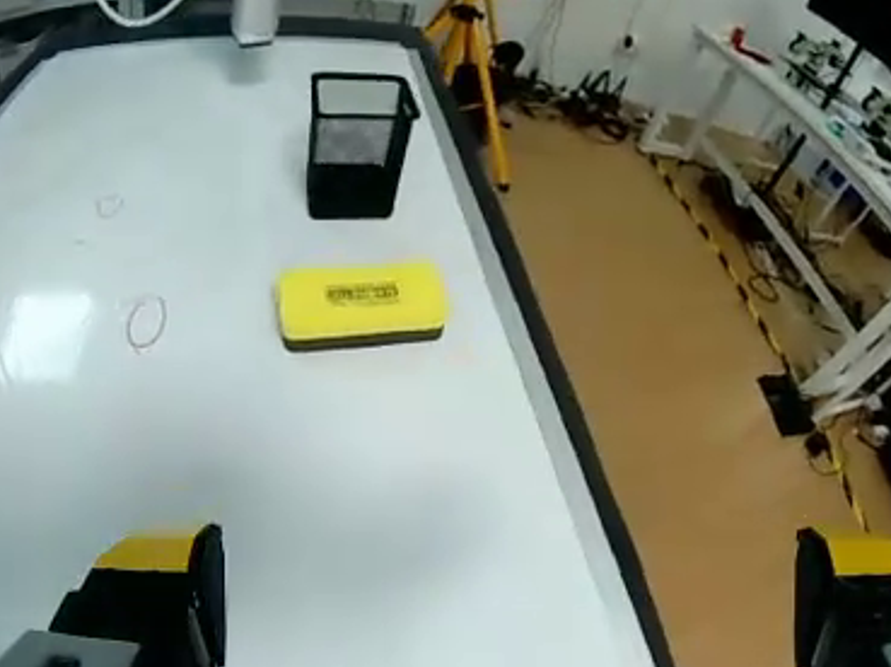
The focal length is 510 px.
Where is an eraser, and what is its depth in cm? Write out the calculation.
Location: (360, 305)
Edge pixels: (276, 311), (445, 300)
Size in pixels = √((445 − 276)² + (311 − 300)²) = 169 px
Actual size ≈ 10.9 cm
Distance from the camera = focal length × actual size / size in pixels = 510 × 10.9 / 169 = 32.9 cm
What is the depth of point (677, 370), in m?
1.543
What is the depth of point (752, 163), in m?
3.015
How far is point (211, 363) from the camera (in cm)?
27.6
